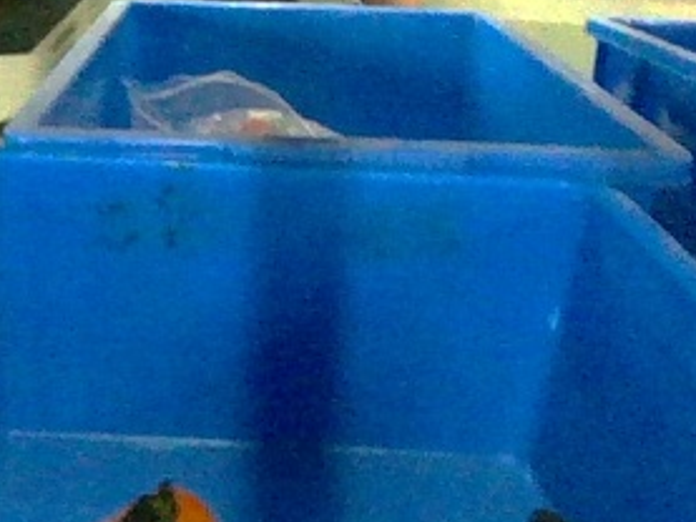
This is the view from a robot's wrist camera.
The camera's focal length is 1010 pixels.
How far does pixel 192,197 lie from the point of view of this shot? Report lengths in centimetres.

Maybe 48.2 centimetres.

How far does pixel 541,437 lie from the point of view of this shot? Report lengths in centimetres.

Maybe 53.1 centimetres.

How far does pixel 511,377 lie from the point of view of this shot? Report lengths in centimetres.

Maybe 53.1 centimetres.

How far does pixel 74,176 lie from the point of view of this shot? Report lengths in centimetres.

Maybe 47.4 centimetres.

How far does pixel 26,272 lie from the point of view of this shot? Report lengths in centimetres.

Maybe 48.8 centimetres.

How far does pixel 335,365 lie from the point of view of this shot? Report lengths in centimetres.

Maybe 52.2 centimetres.

